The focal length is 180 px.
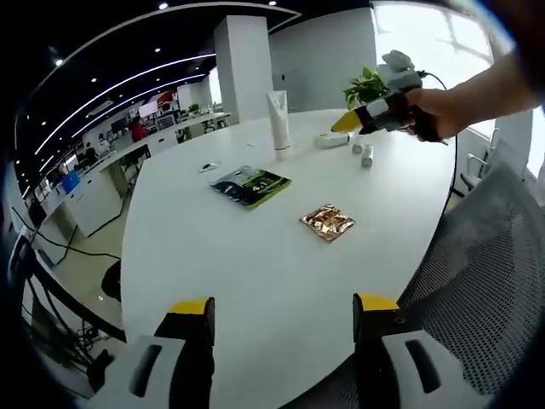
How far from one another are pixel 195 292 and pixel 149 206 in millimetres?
301

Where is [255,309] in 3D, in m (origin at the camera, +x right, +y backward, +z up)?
(-0.026, -0.168, -0.098)

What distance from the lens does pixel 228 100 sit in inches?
95.12

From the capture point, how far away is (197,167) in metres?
0.498

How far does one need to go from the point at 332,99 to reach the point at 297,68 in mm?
953

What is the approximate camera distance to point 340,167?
40.0 cm

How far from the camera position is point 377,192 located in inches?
12.16

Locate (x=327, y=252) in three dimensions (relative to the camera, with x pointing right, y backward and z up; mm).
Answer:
(58, -218, -47)

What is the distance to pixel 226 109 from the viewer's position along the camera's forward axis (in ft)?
8.509

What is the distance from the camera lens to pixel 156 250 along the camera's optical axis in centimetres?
24.3

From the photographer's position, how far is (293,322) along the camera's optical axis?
6.07 inches

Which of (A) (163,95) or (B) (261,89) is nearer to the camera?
(B) (261,89)

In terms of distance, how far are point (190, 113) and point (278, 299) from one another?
5.441 m

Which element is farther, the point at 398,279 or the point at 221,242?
the point at 221,242

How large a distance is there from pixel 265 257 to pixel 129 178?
369.9 cm

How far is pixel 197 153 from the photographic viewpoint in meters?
0.617

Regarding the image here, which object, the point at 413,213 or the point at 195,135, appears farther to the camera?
the point at 195,135

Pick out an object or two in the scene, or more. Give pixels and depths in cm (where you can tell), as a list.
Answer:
- grey mesh chair (477, 281)
- tube (278, 123): 39.6 cm
- green sachet (249, 186): 35.8 cm
- gold sachet (325, 221): 26.0 cm
